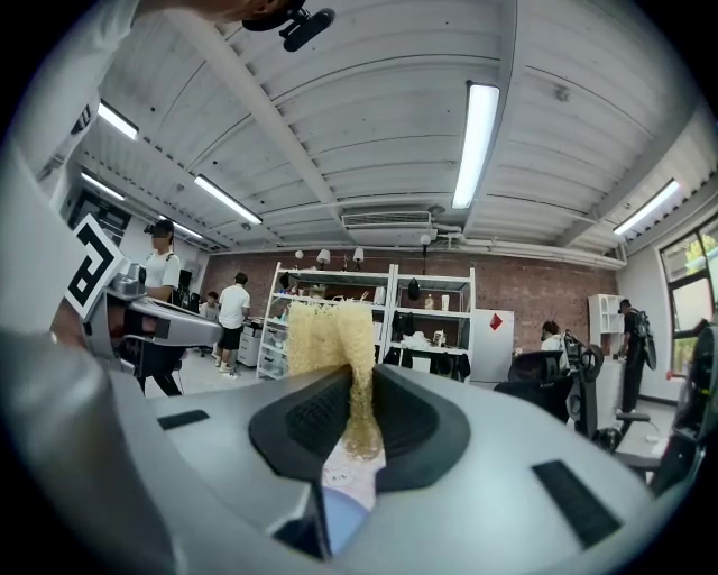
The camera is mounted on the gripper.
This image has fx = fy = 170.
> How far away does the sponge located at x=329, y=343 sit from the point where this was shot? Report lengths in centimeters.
11.1cm
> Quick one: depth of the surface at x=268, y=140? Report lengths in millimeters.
1368mm
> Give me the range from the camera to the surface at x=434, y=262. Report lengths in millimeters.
2635mm
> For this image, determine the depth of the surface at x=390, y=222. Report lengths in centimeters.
219.8cm
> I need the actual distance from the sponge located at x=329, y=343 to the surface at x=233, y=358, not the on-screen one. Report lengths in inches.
142.4in
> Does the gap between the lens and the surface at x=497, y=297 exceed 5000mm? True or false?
false
